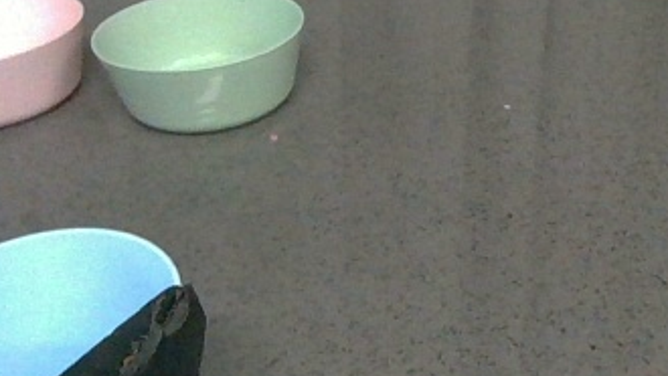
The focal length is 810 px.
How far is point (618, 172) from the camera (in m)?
0.407
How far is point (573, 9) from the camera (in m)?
0.592
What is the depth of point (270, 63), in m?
0.434
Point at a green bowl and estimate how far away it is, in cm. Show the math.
Location: (189, 85)
Endpoints: (107, 72), (298, 48)
Span in the image = √((298 − 107)² + (72 − 48)²) = 193 px
Real span ≈ 10.0 cm
Distance = focal length × real span ÷ span in the image = 810 × 10.0 ÷ 193 = 42.0 cm
